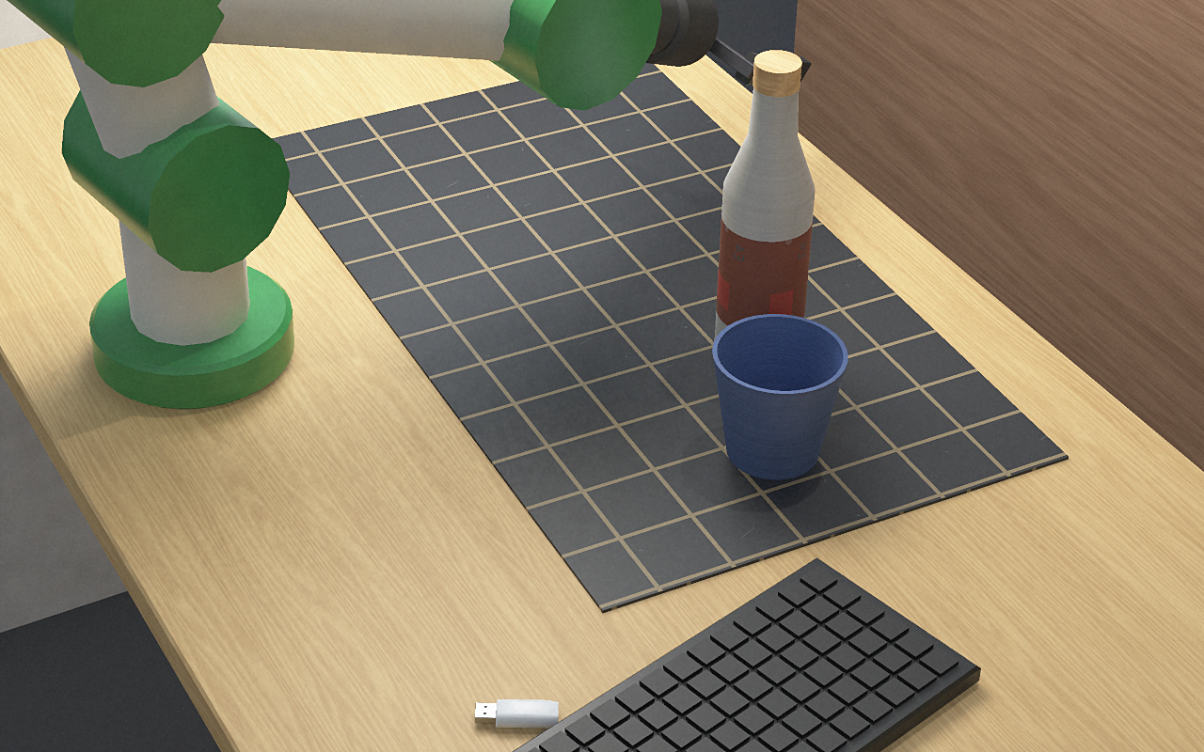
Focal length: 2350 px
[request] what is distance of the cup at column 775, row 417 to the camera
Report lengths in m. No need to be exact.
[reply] 1.5 m.
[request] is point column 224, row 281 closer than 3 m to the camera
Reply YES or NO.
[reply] YES.
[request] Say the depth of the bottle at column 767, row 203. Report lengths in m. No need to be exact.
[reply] 1.5 m.
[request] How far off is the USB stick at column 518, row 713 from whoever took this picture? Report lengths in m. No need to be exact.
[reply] 1.3 m.
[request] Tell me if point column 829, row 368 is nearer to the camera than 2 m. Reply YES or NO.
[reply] YES.
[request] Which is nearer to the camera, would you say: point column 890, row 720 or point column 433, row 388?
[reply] Point column 890, row 720.
